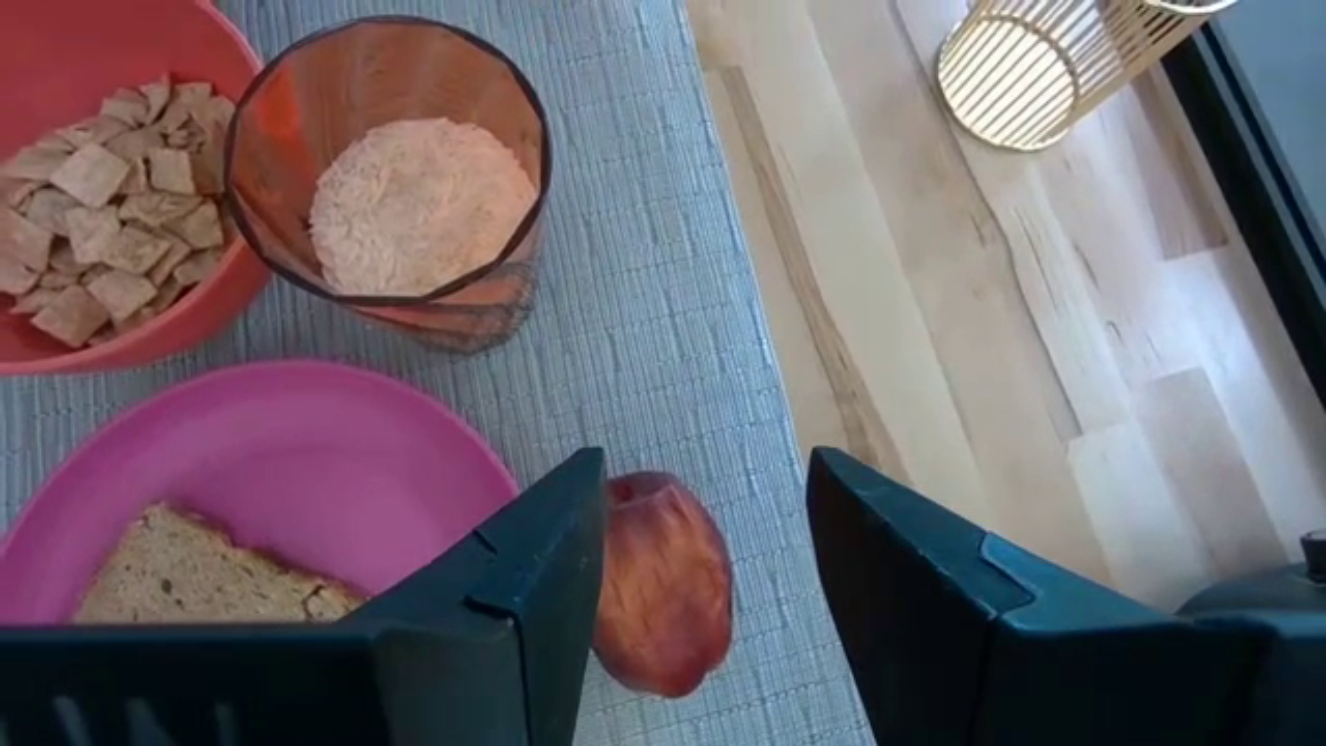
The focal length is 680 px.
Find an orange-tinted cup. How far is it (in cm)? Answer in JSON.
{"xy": [388, 177], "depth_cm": 22.3}
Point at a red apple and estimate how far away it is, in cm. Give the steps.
Location: (664, 581)
Edges: (657, 694), (678, 482)
Apparent span = √((678 - 657)² + (694 - 482)²) = 213 px
Physical span ≈ 7.5 cm
Depth = focal length · physical span / apparent span = 680 · 7.5 / 213 = 23.9 cm
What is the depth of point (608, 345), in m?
0.303
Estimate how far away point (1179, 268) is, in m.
0.341
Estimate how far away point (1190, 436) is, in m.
0.323
